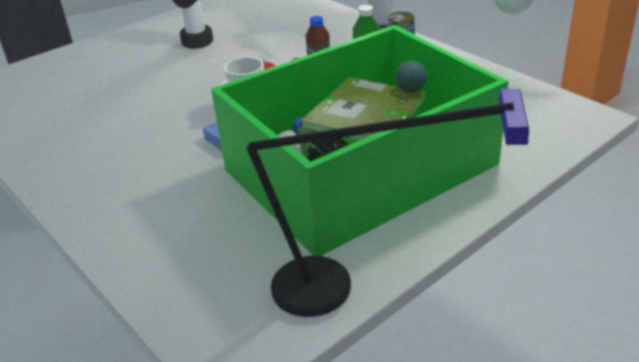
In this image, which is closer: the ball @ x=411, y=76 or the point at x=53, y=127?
the ball @ x=411, y=76

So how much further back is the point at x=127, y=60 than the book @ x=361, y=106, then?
0.49 m

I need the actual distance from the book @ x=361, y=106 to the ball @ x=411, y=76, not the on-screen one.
0.11 m

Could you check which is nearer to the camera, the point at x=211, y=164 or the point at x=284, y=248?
the point at x=284, y=248

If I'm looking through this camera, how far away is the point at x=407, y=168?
1.08 m

